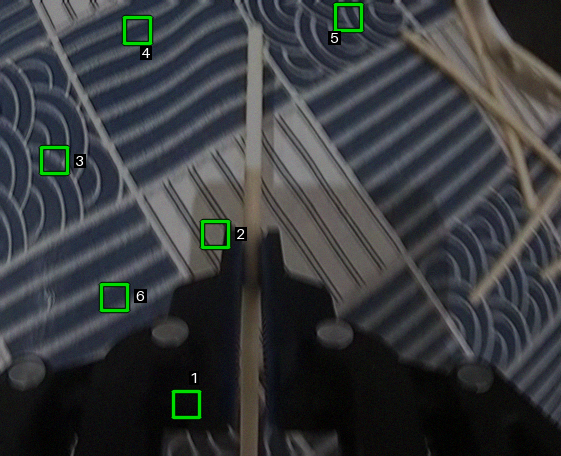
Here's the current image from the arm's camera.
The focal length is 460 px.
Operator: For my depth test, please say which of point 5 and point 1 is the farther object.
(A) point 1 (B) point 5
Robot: (B) point 5
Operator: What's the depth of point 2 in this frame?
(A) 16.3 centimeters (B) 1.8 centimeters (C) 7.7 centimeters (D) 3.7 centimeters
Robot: (A) 16.3 centimeters
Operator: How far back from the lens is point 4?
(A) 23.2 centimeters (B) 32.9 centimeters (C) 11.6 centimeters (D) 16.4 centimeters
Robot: (D) 16.4 centimeters
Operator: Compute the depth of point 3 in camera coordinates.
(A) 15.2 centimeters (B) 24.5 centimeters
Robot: (A) 15.2 centimeters
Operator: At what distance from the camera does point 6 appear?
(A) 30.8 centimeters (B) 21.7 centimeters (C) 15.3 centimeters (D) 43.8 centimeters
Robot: (C) 15.3 centimeters
